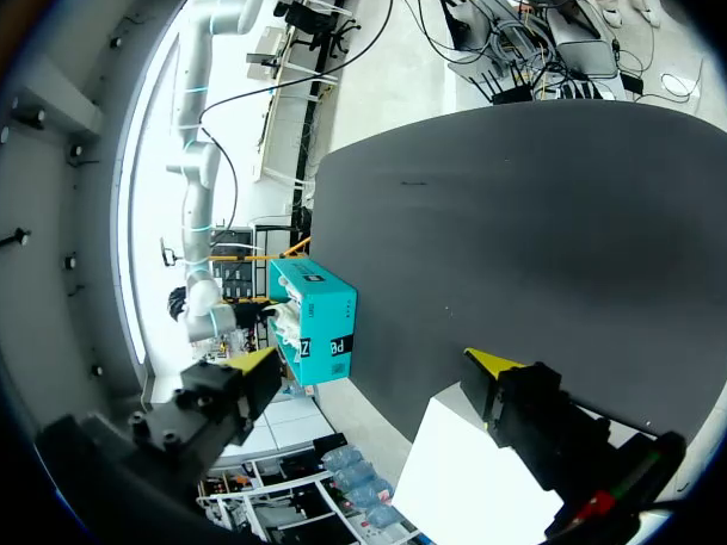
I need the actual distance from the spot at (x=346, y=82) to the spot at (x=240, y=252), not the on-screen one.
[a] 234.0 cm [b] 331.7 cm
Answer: [a] 234.0 cm
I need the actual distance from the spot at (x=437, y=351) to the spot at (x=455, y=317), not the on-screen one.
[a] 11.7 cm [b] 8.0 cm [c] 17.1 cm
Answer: [b] 8.0 cm
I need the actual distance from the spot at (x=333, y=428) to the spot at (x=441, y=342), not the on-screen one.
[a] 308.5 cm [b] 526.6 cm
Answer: [a] 308.5 cm
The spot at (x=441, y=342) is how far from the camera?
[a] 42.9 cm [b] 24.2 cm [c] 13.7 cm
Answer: [a] 42.9 cm
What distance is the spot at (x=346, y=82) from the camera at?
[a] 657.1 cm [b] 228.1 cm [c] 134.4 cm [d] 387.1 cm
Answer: [b] 228.1 cm
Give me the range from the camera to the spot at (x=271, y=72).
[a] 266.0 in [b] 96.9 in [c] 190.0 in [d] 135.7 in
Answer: [b] 96.9 in
